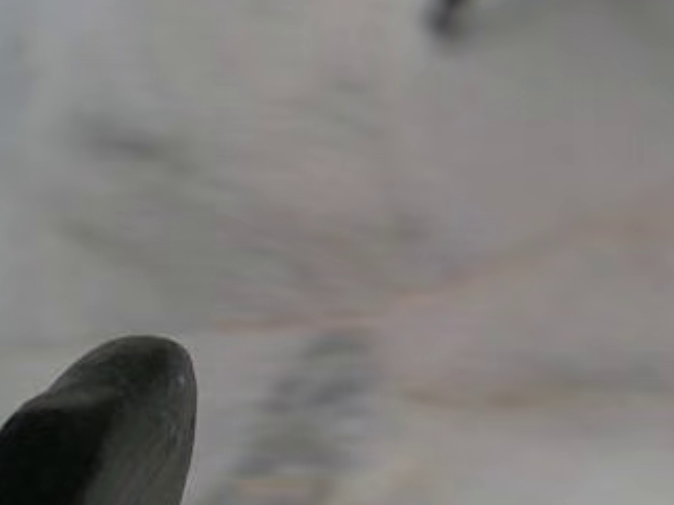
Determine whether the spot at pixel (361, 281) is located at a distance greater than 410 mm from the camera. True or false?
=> True.
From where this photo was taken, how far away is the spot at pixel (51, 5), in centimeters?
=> 79 cm.
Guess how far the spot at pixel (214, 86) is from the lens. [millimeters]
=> 756 mm.
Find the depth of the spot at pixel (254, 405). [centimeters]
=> 64 cm.
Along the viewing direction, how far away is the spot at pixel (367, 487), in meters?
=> 0.62 m.
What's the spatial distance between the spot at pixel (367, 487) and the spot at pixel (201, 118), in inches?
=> 14 in.
